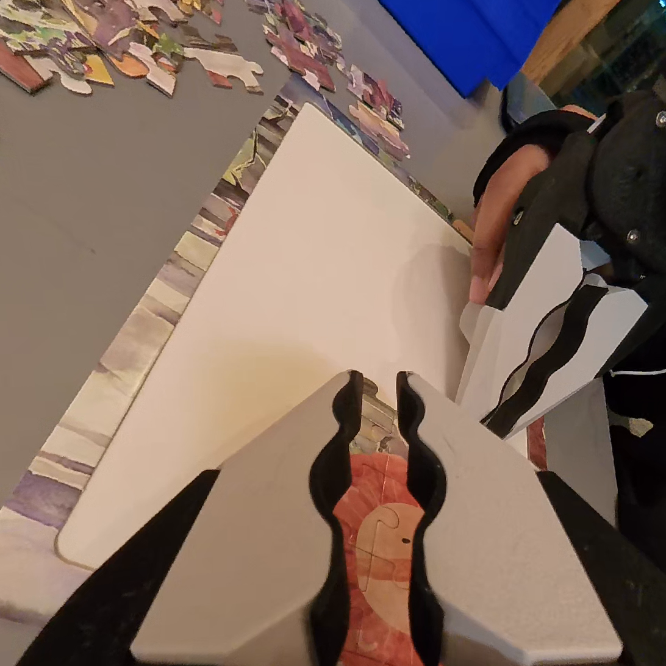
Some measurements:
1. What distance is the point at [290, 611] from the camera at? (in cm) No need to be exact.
6 cm.
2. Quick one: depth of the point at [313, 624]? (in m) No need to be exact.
0.06 m.
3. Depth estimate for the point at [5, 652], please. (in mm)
105 mm.
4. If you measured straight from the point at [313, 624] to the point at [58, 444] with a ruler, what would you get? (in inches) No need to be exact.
4 in.
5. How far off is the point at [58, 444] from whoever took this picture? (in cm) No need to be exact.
14 cm.
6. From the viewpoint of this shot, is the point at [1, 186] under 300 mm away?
Yes.
